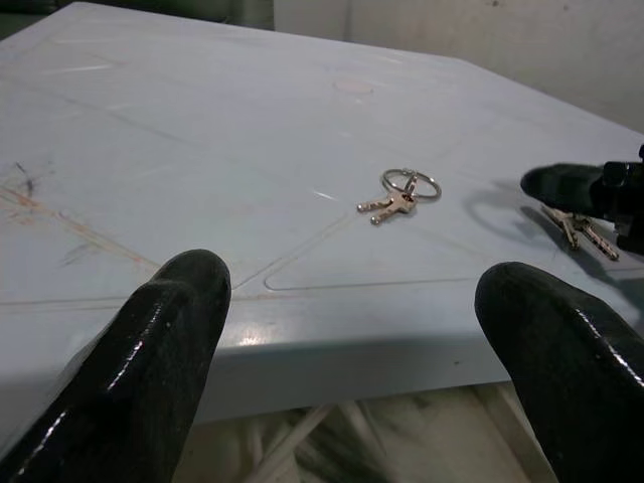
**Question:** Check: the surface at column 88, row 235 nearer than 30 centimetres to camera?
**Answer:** yes

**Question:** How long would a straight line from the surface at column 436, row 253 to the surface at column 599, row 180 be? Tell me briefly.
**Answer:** I'd say 10.8 centimetres.

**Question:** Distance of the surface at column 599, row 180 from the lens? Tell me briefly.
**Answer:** 23.4 centimetres from the camera.

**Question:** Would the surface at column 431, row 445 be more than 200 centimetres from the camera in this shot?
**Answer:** no

